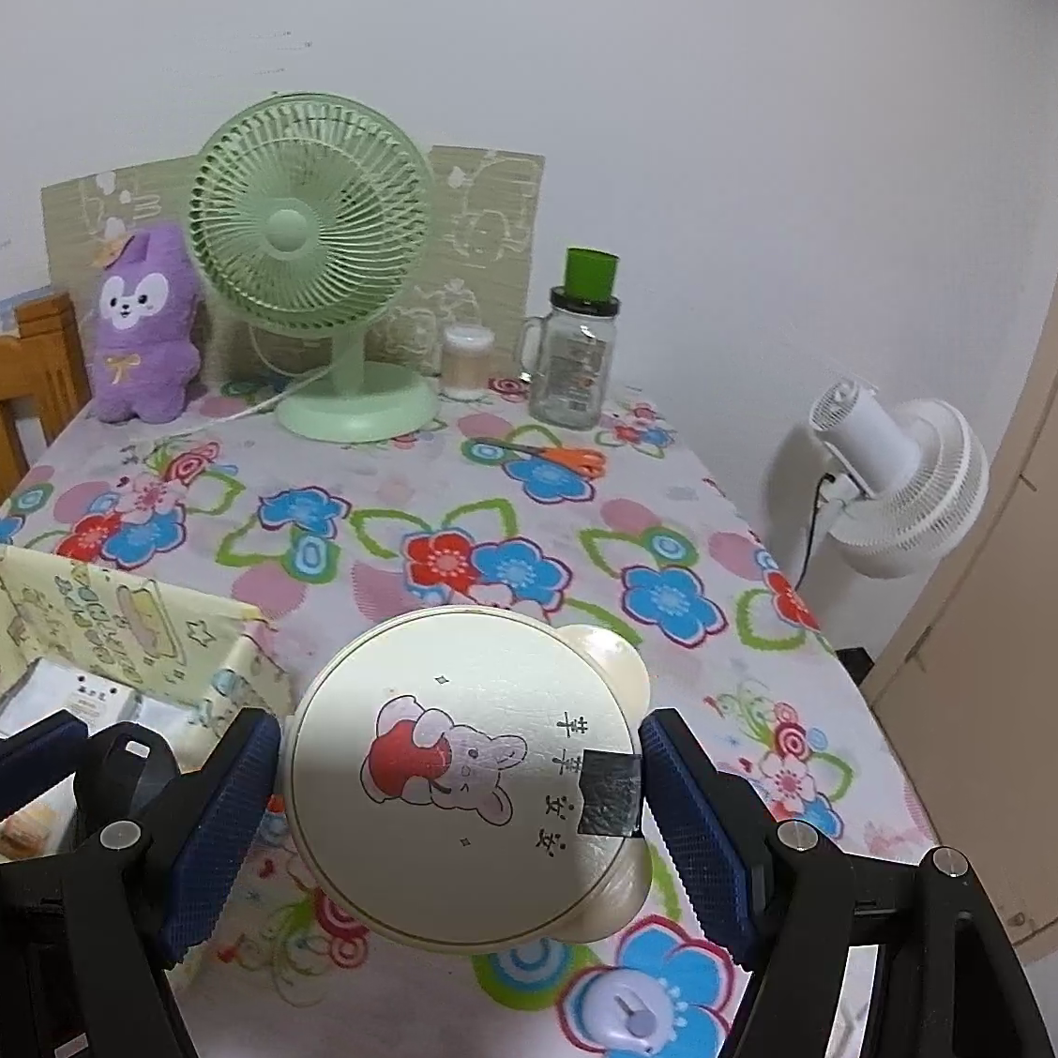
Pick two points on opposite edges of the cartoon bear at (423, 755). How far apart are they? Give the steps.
Real size: about 2.6 cm
Opposite edges: (372, 744), (500, 773)
Size in the image = sqrt((500 - 372)^2 + (773 - 744)^2) = 131 px
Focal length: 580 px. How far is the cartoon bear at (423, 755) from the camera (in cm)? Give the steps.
Distance from the camera = focal length * real size / size in the image = 580 * 2.6 / 131 = 11.5 cm
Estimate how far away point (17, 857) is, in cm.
18.5
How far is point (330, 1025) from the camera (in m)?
0.180
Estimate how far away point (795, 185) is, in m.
0.531
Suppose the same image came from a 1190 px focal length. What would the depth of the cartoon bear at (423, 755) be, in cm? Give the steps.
Distance from the camera = focal length * real size / size in the image = 1190 * 2.6 / 131 = 23.6 cm
